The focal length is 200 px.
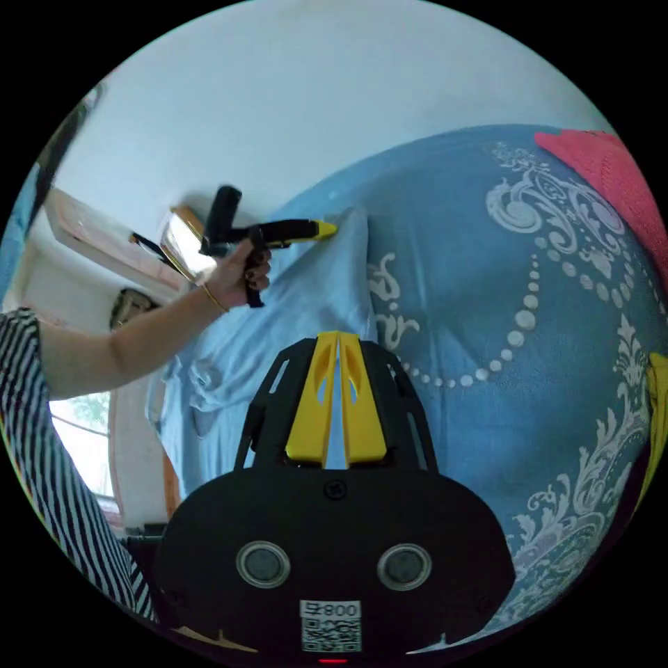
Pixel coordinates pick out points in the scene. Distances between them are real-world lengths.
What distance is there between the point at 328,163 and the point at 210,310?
1.777 feet

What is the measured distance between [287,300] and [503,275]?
33.7 centimetres

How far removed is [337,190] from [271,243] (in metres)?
0.30

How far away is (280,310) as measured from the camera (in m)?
0.36

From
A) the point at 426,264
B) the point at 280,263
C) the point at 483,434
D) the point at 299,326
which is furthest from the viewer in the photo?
the point at 280,263

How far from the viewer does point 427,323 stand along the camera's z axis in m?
0.20

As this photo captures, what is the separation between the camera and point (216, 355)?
1.569 feet

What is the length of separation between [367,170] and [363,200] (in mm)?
133

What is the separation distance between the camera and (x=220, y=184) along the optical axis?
529mm

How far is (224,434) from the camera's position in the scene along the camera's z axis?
375mm

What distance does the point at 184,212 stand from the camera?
0.58 meters

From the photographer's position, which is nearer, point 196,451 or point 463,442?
point 463,442

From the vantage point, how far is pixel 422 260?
232 millimetres

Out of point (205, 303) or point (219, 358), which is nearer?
point (205, 303)

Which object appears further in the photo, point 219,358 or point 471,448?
point 219,358

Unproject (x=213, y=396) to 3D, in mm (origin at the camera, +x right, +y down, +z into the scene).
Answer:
(-286, 135, 392)

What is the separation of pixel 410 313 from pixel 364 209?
232 millimetres

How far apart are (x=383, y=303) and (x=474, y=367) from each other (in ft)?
0.45

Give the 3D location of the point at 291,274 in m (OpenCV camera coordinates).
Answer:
(-0.091, -0.131, 0.380)

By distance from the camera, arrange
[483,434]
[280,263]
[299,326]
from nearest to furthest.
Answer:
1. [483,434]
2. [299,326]
3. [280,263]

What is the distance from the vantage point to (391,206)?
0.964ft

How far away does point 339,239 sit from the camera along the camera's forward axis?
1.029ft

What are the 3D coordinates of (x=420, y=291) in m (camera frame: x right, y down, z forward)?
(0.103, -0.058, 0.221)
